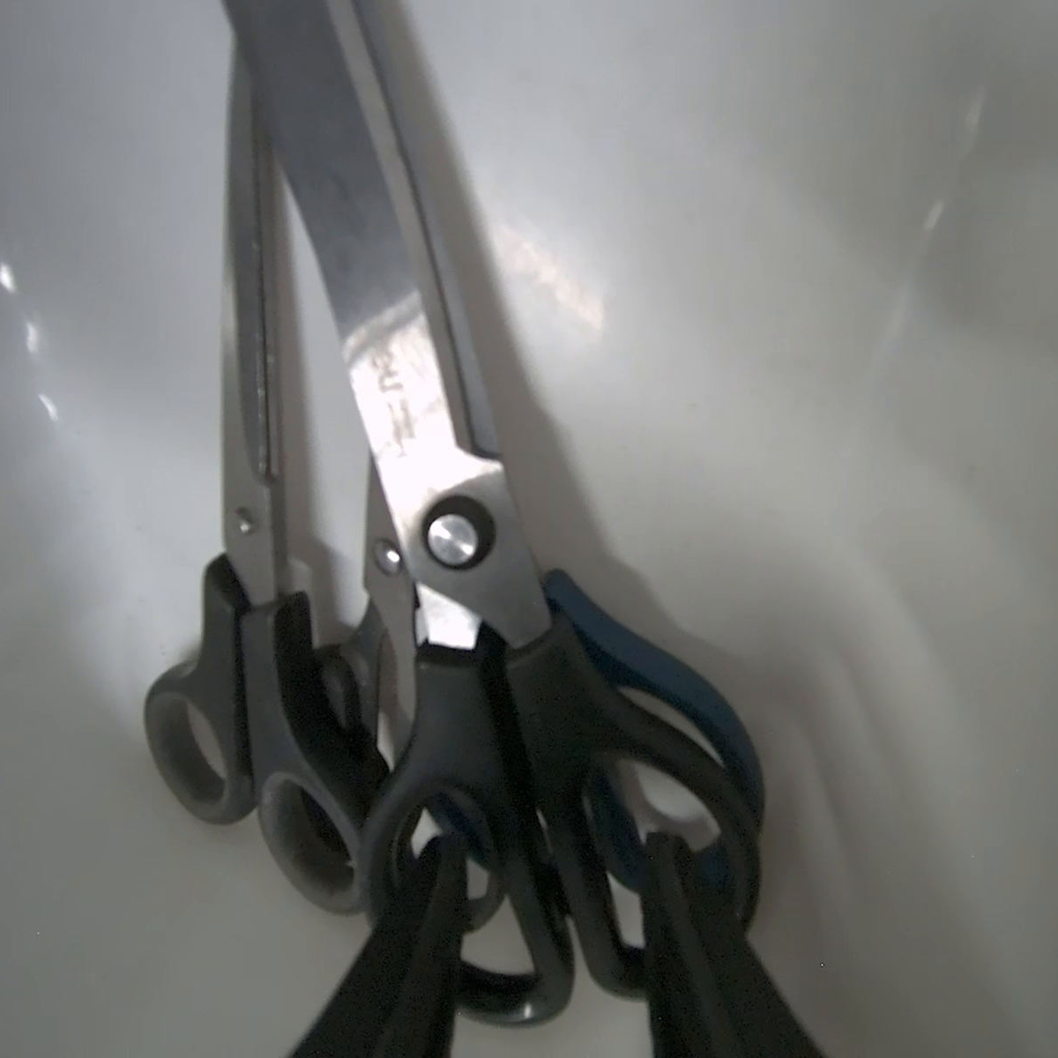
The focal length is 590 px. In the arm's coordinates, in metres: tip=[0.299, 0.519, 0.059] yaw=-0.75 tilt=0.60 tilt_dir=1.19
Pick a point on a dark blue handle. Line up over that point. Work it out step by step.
Dark blue handle: pixel (668, 676)
Going straight down, the gripper lands at: (560, 858)
Offset right in the picture ~ 0.019 m
Offset up in the picture ~ 0.028 m
Picture right, in the arm's axes = (cos(yaw), sin(yaw)) = (cos(-0.75), sin(-0.75)) = (0.732, -0.682)
Picture up, in the arm's axes = (-sin(yaw), cos(yaw)) = (0.682, 0.732)
Move = offset right * picture right + offset up * picture up = 0.019 * (0.732, -0.682) + 0.028 * (0.682, 0.732) = (0.033, 0.008) m
Goal = tip + move = (0.299, 0.519) + (0.033, 0.008) = (0.332, 0.527) m
Length of the move = sqrt(0.033**2 + 0.008**2) = 0.034 m
Already lined up (within 0.02 m)? 0.034 >= 0.02, so no
